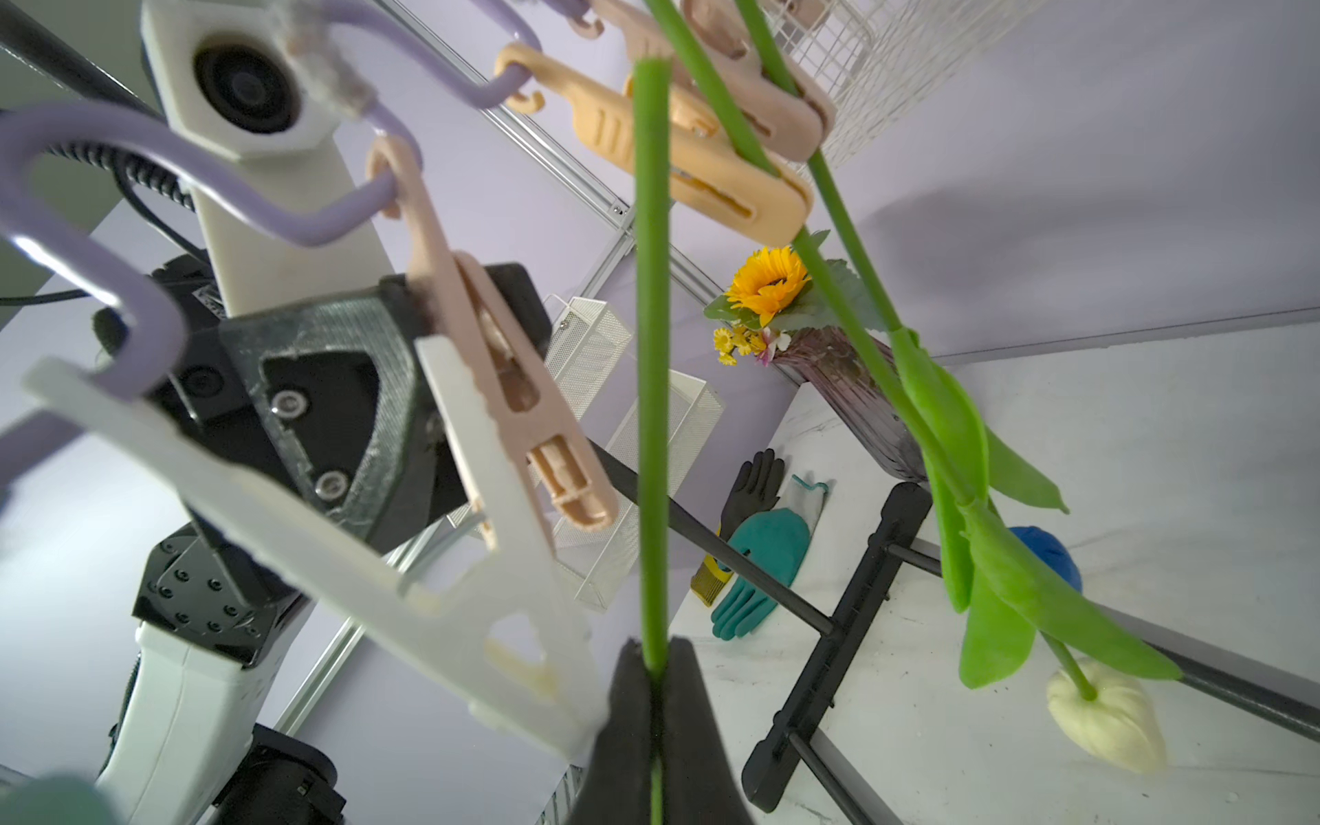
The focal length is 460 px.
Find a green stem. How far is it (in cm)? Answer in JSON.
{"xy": [653, 70], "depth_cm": 5.6}
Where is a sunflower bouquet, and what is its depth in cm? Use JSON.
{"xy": [772, 302], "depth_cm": 37.3}
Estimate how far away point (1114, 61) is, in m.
0.277
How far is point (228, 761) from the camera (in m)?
0.277
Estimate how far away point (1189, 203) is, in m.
0.309
